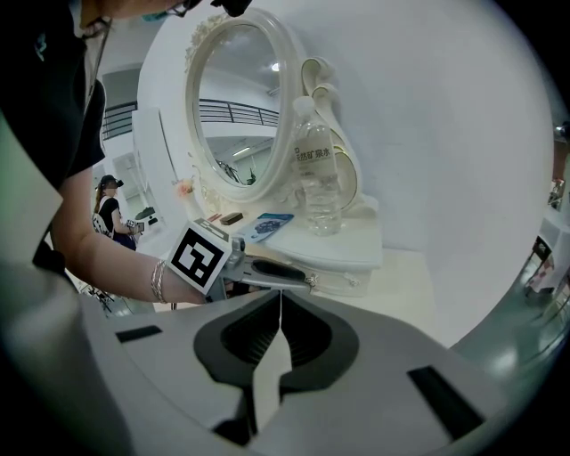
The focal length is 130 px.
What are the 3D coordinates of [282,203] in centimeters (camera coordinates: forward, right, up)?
(36.3, -0.5, 5.7)

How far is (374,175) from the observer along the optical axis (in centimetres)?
24.1

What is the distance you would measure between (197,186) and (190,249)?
0.616 metres

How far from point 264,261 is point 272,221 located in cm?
14.5

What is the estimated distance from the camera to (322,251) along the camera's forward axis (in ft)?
0.674

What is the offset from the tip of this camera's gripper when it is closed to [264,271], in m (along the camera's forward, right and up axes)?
(0.110, -0.027, -0.026)

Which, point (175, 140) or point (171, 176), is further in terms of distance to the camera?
point (171, 176)

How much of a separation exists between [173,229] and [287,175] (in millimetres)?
1243

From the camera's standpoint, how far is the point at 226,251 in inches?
5.55

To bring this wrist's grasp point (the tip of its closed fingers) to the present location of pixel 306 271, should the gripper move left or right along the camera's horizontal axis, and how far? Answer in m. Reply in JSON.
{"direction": "right", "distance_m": 0.046}

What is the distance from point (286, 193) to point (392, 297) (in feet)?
1.044

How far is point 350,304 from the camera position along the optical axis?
0.197 m

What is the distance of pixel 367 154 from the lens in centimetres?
23.1

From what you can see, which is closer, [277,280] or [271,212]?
[277,280]

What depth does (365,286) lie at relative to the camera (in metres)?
0.185

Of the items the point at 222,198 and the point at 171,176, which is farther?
the point at 171,176

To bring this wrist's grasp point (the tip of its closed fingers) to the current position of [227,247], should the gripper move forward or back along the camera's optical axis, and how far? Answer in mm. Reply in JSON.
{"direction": "forward", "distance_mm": 40}

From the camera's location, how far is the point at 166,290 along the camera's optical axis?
0.142 metres

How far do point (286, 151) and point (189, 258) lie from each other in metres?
0.263

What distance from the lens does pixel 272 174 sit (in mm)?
316

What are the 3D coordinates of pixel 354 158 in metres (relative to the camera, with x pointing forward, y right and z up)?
(0.217, 0.128, 0.120)

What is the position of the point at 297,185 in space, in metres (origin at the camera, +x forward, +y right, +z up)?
(0.306, 0.031, 0.090)

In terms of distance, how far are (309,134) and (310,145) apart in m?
0.016

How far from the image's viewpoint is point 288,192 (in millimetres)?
335

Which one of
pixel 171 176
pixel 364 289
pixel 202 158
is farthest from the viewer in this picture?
pixel 171 176

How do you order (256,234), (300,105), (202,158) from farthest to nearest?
(202,158), (256,234), (300,105)

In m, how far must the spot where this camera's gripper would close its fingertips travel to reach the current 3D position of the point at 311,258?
0.106
